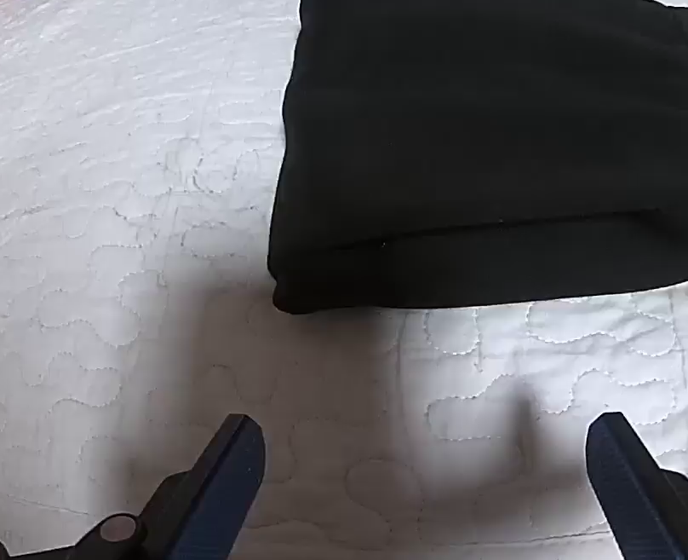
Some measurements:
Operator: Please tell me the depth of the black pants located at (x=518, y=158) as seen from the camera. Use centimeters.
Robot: About 15.3 cm.
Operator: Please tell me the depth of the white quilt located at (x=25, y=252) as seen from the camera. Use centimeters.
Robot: About 20.9 cm.
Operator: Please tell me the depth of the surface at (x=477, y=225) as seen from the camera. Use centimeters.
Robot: About 15.2 cm.
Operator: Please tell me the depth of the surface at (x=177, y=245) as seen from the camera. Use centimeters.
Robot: About 19.6 cm.
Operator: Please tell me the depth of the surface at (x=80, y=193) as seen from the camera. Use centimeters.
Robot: About 22.1 cm.
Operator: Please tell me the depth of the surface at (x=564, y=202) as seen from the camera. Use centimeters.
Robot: About 14.7 cm.
